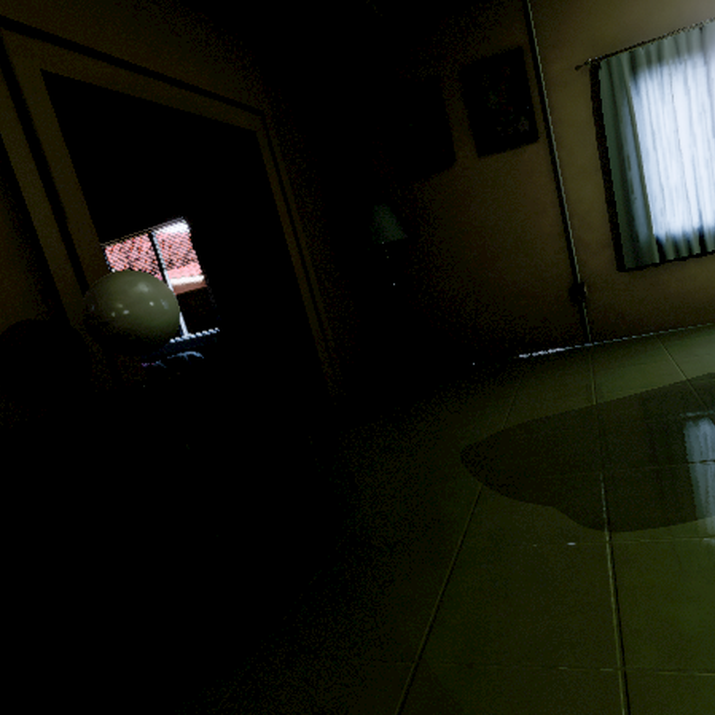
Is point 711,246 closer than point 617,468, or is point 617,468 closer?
point 617,468

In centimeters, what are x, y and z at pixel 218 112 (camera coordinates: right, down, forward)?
(-82, -151, 327)

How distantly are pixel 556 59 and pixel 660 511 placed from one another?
11.6 ft

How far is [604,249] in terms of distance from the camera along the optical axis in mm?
3873

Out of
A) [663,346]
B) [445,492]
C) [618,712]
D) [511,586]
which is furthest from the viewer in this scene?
[663,346]

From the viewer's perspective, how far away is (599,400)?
2.75m

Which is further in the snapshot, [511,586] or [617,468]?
[617,468]

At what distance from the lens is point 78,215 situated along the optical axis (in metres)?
2.30

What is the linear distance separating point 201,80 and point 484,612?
3.21 metres

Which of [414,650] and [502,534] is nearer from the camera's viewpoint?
[414,650]

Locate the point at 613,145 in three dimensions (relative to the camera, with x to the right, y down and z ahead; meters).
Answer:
(1.95, -1.60, 3.64)

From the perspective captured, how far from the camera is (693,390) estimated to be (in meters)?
2.49

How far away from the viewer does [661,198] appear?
3.58m

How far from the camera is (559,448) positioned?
2.30m

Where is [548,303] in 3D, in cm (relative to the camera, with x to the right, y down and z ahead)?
(164, -46, 415)

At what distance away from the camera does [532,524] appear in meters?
1.75

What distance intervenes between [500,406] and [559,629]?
1955 mm

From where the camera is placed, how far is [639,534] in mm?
1518

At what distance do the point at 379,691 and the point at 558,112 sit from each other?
4011 millimetres

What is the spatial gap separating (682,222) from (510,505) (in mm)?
2947

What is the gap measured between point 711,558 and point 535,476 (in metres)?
0.81

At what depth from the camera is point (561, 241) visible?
13.1 feet

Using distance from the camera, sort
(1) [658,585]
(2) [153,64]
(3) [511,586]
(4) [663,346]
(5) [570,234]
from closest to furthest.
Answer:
(1) [658,585], (3) [511,586], (2) [153,64], (4) [663,346], (5) [570,234]
